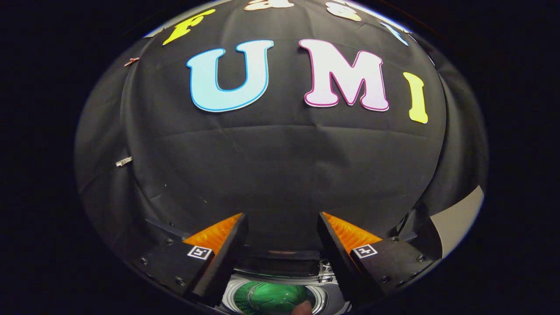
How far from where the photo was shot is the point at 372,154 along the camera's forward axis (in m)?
0.485

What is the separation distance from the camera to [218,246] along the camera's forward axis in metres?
0.082

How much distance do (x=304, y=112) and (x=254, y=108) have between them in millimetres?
160

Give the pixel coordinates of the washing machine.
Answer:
(326, 294)

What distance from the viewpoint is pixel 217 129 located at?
0.446 meters

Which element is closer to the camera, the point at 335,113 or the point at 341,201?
the point at 335,113

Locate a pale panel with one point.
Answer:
[459,218]

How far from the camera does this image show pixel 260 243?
68.4 cm

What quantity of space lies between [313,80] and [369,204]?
659mm

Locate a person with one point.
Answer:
(302,308)

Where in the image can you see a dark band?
[280,262]

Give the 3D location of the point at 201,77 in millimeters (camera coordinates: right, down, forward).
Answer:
(-288, -351, 354)

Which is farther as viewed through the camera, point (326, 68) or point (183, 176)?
point (183, 176)

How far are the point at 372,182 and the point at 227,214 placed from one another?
680mm

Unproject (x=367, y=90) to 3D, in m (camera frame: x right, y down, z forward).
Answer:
(0.300, -0.300, 0.382)

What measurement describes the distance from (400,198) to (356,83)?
0.714 meters

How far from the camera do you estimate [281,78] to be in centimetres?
37.8

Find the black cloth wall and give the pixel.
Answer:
(280, 166)

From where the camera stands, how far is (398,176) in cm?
52.5

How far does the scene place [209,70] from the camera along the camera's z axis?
34.5 cm

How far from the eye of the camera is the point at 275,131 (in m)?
0.455
